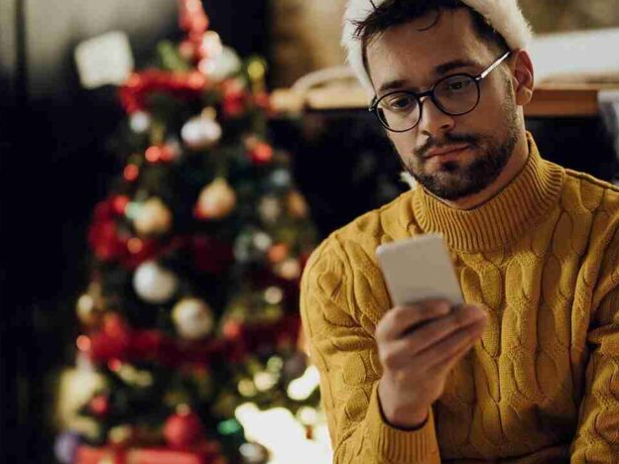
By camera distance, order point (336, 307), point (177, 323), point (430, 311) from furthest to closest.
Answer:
point (177, 323) > point (336, 307) > point (430, 311)

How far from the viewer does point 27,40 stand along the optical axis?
10.6 ft

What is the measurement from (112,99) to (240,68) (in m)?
0.39

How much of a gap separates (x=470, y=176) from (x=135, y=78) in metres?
1.65

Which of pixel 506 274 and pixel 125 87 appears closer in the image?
pixel 506 274

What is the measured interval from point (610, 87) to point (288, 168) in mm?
1031

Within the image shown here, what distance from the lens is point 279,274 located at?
3085mm

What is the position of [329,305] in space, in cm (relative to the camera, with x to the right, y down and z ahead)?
(3, 10, 172)

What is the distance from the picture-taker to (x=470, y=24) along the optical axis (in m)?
1.61

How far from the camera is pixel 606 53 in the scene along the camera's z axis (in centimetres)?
266

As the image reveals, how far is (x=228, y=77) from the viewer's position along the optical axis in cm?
319

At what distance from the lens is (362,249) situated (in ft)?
5.66

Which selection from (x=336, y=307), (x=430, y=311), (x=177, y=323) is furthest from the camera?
(x=177, y=323)

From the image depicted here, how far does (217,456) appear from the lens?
3.06 meters

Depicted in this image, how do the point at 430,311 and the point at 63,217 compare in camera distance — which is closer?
the point at 430,311

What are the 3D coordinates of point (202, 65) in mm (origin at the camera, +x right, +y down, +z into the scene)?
(-260, -405, 3202)

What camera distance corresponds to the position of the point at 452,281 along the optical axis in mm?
1396

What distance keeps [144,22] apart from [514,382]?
2111 millimetres

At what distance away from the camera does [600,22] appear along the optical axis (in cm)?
267

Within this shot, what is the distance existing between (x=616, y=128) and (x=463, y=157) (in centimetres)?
53

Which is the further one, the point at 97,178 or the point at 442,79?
the point at 97,178

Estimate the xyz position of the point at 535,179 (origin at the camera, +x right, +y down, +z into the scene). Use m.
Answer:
(0.28, -0.06, 1.62)

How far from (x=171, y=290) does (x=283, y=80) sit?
0.94 meters
